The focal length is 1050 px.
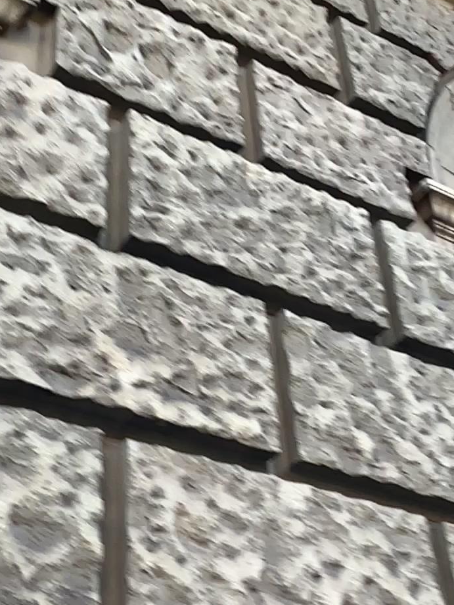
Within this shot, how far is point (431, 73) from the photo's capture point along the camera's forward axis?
4078 millimetres

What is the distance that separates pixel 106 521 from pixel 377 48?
2404 mm

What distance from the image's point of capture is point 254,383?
8.20ft

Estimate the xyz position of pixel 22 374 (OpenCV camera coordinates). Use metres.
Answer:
(-0.41, 0.14, 2.13)

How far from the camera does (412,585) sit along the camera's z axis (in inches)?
95.4

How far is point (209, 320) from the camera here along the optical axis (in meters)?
2.54

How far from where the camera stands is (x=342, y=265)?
2.97m

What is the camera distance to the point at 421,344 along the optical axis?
297cm

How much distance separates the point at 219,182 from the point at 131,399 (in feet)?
2.75

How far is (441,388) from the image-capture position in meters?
2.92

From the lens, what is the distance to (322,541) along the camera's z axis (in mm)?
2353

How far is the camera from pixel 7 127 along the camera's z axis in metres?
2.50

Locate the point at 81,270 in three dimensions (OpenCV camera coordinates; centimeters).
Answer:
(-33, -7, 239)

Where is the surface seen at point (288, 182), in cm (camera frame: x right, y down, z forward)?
(18, -35, 306)
